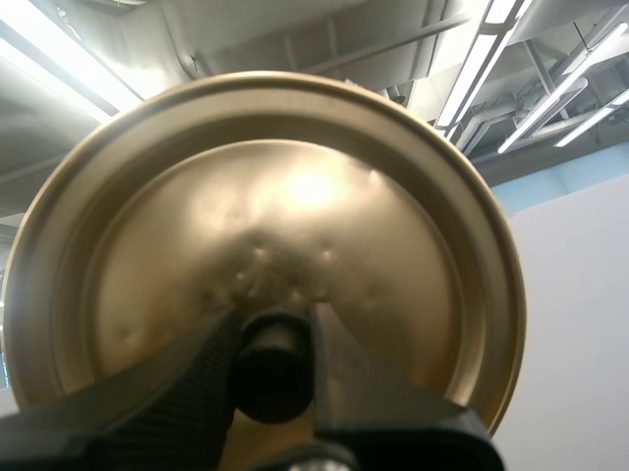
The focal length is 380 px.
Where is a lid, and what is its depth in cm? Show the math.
Pixel: (252, 190)
Edge pixels: (20, 234), (516, 257)
Size in the image = √((516 − 20)² + (257 − 234)²) = 497 px
Real size ≈ 16.7 cm
Distance = focal length × real size / size in the image = 380 × 16.7 / 497 = 12.8 cm
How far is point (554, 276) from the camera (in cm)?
43.7
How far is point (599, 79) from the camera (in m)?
3.468
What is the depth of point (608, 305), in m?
0.427
